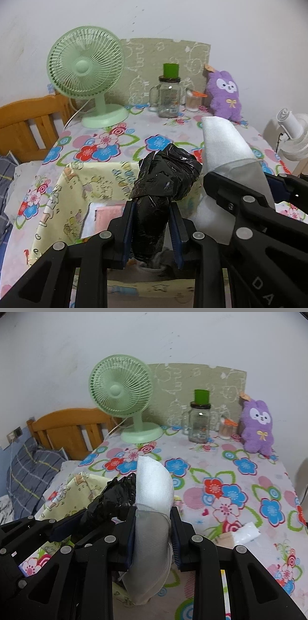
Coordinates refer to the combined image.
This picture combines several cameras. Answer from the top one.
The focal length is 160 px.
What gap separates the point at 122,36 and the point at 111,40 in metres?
0.22

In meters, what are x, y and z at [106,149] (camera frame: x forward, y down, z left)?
(0.392, -0.012, 0.123)

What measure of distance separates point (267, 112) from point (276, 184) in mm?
861

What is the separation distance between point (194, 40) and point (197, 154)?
46.5cm

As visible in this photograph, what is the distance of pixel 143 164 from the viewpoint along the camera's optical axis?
0.14 m

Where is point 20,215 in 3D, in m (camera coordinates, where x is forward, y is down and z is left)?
(0.216, 0.125, 0.283)

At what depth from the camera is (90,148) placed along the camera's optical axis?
39.6 cm

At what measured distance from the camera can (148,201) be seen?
0.10 m

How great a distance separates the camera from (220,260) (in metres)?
0.05

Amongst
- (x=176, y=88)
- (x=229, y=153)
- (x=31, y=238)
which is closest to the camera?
(x=229, y=153)

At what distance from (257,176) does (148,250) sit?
9.1 cm

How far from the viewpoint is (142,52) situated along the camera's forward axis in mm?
503

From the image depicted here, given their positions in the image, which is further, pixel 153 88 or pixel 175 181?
pixel 153 88

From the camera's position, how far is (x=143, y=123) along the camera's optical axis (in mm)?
497

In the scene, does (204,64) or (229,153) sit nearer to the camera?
(229,153)

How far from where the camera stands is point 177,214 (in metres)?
0.10

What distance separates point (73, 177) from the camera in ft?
0.66
